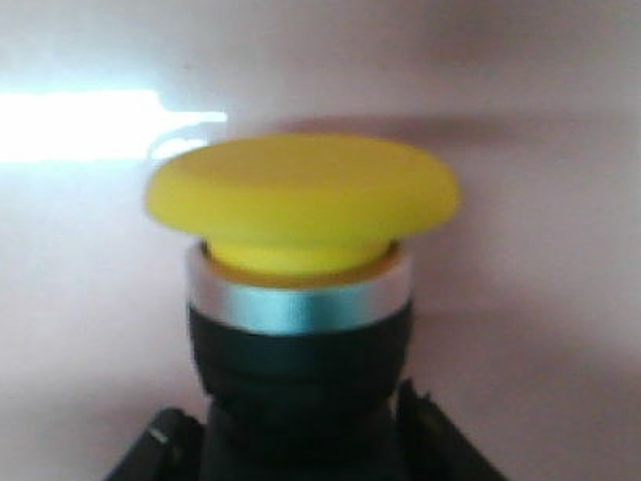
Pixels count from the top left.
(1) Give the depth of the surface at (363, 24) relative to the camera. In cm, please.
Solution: 13.2
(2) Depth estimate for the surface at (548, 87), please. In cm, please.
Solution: 13.6
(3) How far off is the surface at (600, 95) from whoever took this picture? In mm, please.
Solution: 137
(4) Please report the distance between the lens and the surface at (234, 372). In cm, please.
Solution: 9.0
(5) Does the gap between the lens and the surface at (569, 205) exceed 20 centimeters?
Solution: no
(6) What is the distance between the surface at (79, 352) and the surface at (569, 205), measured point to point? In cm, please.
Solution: 9.2
